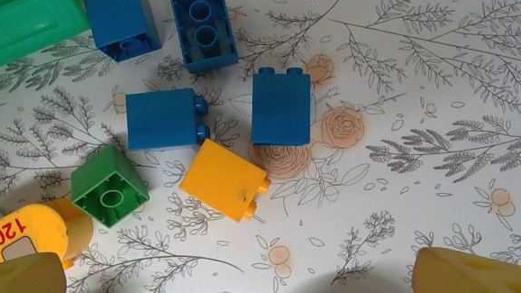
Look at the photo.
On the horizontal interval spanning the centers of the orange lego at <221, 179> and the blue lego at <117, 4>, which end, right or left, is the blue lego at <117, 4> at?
Left
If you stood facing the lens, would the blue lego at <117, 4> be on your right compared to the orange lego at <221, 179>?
Yes
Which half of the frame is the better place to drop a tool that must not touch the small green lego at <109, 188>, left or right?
Right
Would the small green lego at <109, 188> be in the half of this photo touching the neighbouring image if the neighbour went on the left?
Yes
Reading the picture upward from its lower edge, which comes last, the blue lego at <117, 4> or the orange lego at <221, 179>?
The blue lego
